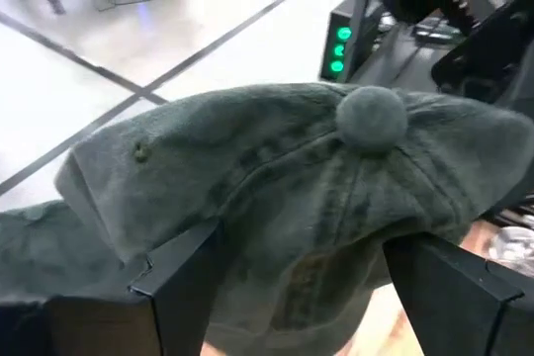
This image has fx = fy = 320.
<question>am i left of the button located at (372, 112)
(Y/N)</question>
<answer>Y</answer>
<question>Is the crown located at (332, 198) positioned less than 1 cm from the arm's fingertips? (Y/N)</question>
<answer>N</answer>
